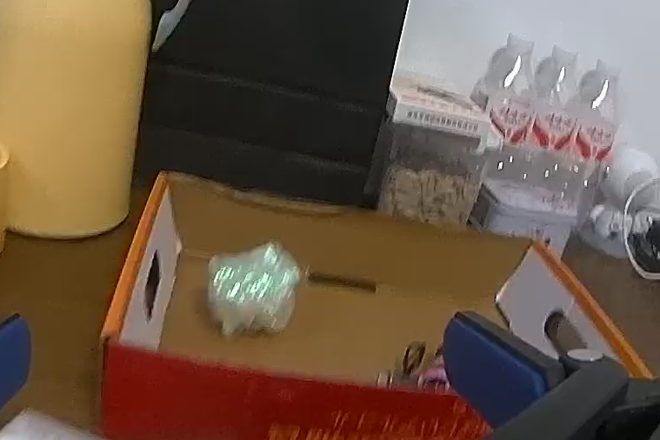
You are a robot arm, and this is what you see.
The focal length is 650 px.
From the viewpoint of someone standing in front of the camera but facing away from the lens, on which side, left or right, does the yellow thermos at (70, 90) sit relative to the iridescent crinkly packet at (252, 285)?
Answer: left
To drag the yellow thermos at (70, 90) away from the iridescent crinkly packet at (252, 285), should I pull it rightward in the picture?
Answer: no
